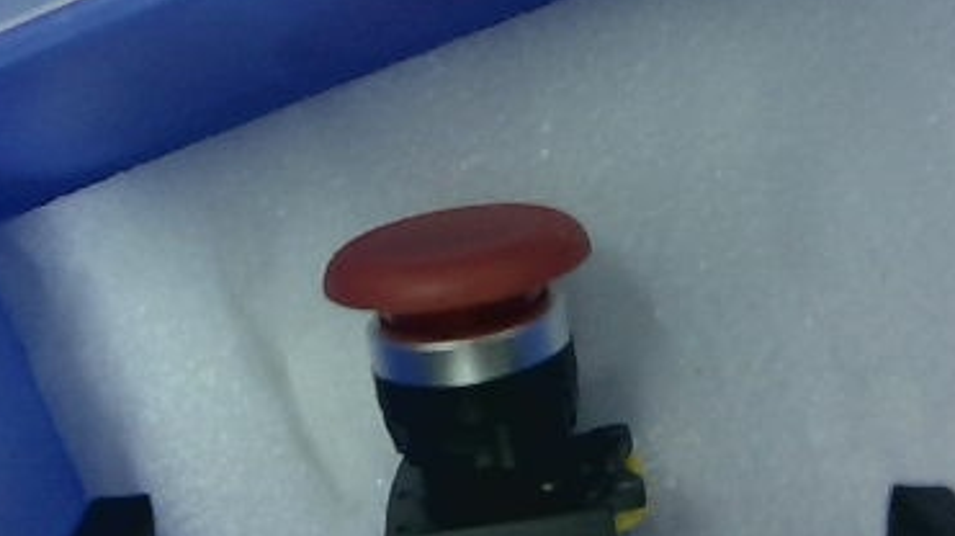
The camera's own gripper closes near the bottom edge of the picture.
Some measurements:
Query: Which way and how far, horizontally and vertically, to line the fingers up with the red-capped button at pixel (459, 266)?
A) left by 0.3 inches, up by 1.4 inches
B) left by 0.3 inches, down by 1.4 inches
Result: A
